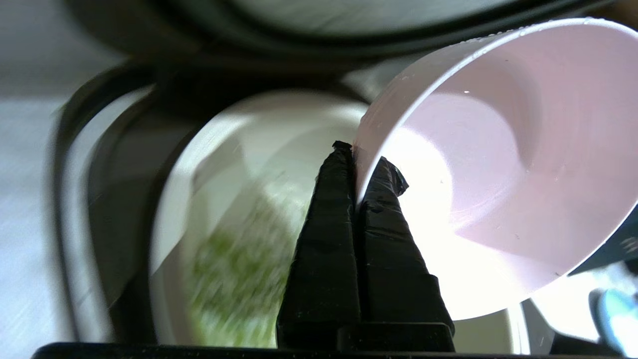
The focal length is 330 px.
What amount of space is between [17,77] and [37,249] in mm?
136

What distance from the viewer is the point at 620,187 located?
6.16 inches

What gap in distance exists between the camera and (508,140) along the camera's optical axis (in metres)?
0.175

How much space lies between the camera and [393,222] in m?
0.096

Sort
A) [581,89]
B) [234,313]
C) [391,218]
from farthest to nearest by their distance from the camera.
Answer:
[234,313] → [581,89] → [391,218]

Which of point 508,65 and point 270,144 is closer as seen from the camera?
point 508,65

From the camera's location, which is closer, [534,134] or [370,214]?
[370,214]

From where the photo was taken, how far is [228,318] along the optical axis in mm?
223

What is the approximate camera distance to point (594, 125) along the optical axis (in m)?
0.155

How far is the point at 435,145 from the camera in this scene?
0.572 ft

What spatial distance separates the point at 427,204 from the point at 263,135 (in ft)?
0.437

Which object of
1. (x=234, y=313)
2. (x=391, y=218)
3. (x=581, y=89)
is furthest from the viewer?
(x=234, y=313)

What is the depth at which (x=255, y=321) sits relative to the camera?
23.2 cm

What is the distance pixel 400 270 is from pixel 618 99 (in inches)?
5.45

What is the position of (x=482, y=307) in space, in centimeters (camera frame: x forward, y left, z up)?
(17.1, -8.8, -6.6)

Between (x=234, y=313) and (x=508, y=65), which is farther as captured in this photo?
(x=234, y=313)

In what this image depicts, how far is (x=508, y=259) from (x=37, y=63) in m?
0.357

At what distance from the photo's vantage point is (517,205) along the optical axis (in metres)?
0.184

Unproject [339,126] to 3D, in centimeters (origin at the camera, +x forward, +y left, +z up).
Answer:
(27.7, -1.9, 4.7)

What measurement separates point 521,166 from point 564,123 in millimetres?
30

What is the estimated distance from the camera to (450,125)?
170 mm

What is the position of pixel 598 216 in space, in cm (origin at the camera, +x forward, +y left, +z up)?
(16.3, -14.2, -1.7)

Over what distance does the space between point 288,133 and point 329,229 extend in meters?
0.184
